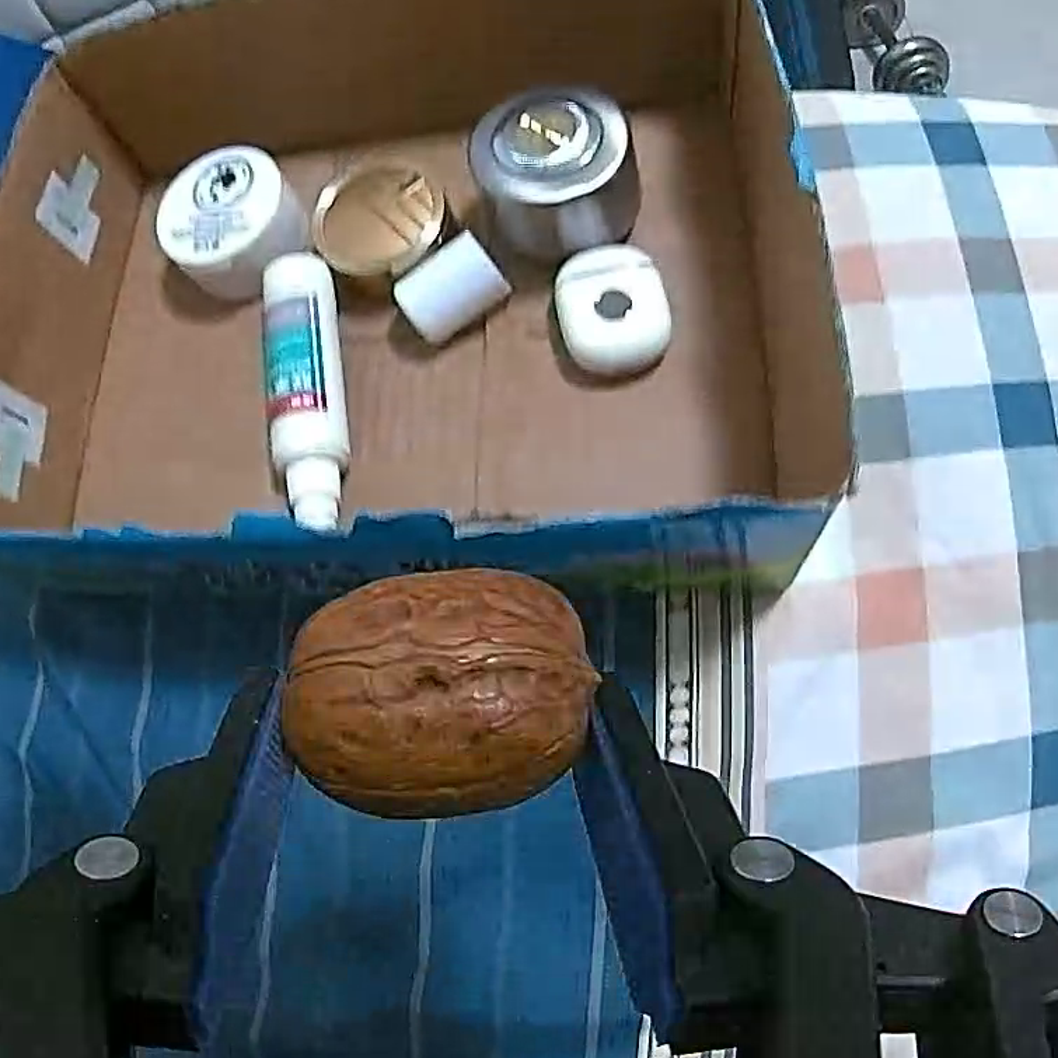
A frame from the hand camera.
Query: Before I do anything, I need to know how wide the wrinkled brown walnut at (439, 691) is.
Result: About 1.5 inches across.
Query: Estimate the true distance between the wrinkled brown walnut at (439, 691) and the open cardboard box at (803, 362).
Result: Looks like 8.4 inches.
Query: Say the depth of the wrinkled brown walnut at (439, 691).
Result: Its depth is about 3.6 inches.
